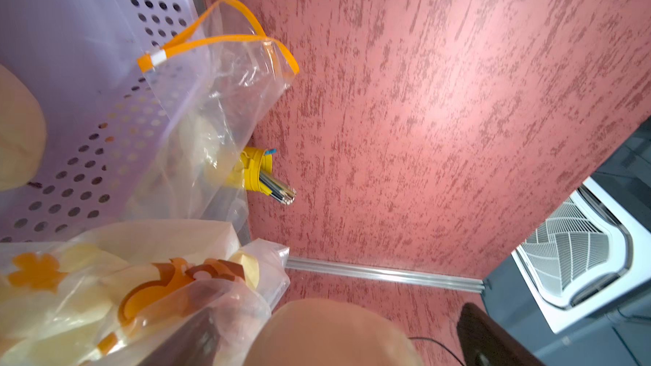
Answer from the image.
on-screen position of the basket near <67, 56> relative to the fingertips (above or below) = above
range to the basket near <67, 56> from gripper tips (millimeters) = 328
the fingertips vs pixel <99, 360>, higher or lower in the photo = higher
